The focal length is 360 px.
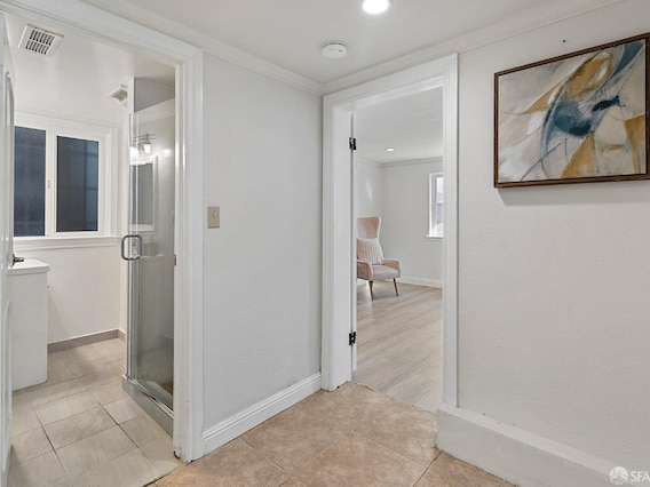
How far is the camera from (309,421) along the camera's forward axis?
2228mm

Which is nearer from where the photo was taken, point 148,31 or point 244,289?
point 148,31

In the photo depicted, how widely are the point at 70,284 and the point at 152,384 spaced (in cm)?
171

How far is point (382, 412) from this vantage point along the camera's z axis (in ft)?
7.65

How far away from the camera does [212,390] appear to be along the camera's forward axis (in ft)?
6.47

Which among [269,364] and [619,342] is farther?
[269,364]

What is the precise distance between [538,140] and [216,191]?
162cm

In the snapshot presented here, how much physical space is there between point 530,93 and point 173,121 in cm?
199

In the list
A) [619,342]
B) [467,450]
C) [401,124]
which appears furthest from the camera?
[401,124]

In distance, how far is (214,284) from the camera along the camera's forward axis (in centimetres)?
197

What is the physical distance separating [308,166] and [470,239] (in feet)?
3.91

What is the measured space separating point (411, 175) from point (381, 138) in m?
2.05

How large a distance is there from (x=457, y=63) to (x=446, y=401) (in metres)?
1.84

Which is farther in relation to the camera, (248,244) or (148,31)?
(248,244)

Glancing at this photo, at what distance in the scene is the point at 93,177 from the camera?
3637 mm

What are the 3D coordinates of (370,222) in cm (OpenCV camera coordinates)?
(81, -38, 646)

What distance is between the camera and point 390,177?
7.21 meters

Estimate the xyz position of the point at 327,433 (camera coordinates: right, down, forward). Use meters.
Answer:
(0.02, 1.11, 2.09)

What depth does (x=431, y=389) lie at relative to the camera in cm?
264

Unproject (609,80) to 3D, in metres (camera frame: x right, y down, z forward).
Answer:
(1.17, -0.67, 1.49)

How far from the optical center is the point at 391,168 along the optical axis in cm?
718

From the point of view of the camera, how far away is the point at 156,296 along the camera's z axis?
2.42 m

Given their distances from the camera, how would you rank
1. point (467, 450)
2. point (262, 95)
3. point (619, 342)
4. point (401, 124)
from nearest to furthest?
point (619, 342) < point (467, 450) < point (262, 95) < point (401, 124)
